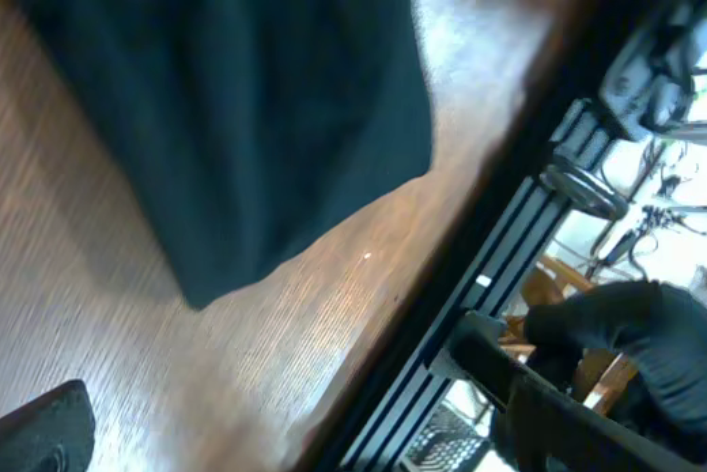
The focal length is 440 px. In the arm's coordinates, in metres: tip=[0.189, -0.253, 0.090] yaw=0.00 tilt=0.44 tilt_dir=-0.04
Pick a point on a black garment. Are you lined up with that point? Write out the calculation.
Black garment: at (254, 99)
Going straight down, the gripper lands at: (206, 246)
Gap right in the image ≈ 0.024 m
Gap up in the image ≈ 0.049 m
Image right, in the arm's axes = (cos(yaw), sin(yaw)) = (cos(0.00), sin(0.00)) = (1.000, 0.000)
Image up, in the arm's axes = (-sin(yaw), cos(yaw)) = (0.000, 1.000)
Move = gap right * image right + gap up * image up = 0.024 * (1.000, 0.000) + 0.049 * (0.000, 1.000) = (0.024, 0.049) m
Target = tip + move = (0.189, -0.253) + (0.024, 0.049) = (0.213, -0.204) m
Length of the move = sqrt(0.024^2 + 0.049^2) = 0.055 m
Lined up (within 0.02 m)? 0.055 >= 0.02, so no
